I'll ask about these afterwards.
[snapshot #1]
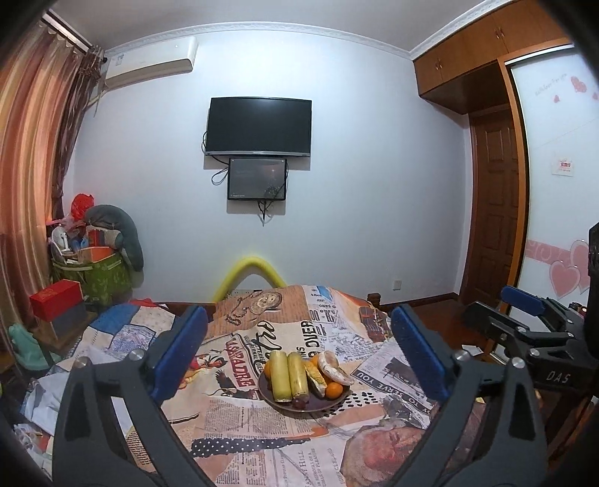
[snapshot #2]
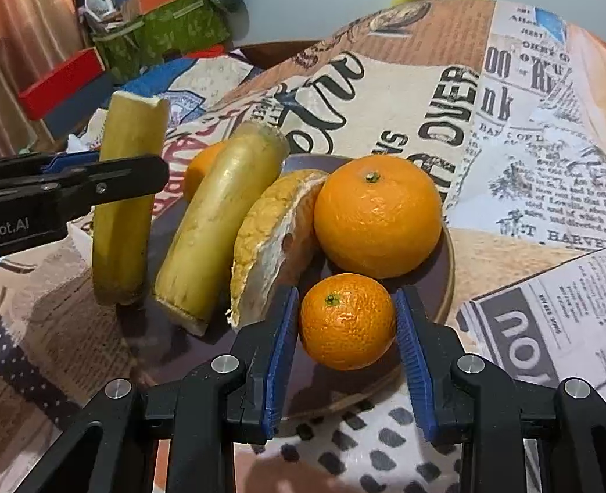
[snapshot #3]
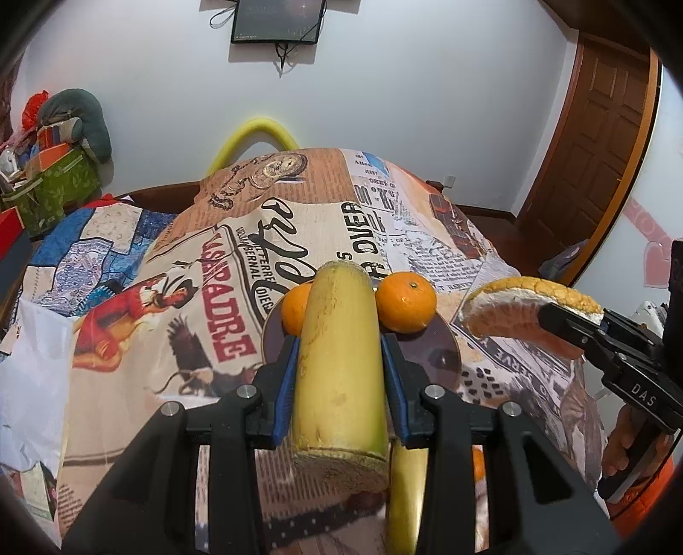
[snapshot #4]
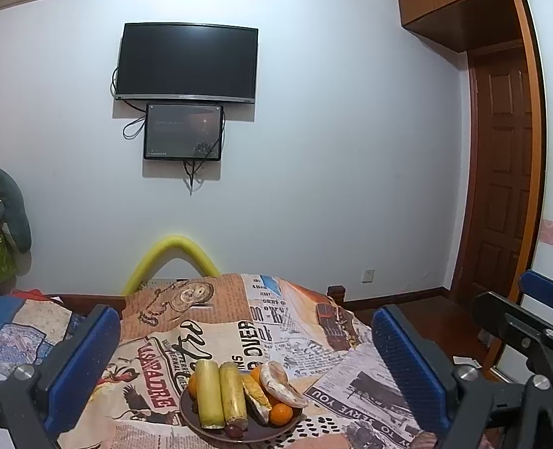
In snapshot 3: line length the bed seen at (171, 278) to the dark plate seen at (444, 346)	0.34m.
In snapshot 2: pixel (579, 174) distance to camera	0.22m.
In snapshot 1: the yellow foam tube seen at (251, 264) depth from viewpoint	1.63m.
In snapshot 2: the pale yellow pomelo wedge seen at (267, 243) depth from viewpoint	0.15m.
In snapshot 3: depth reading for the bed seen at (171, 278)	0.29m.
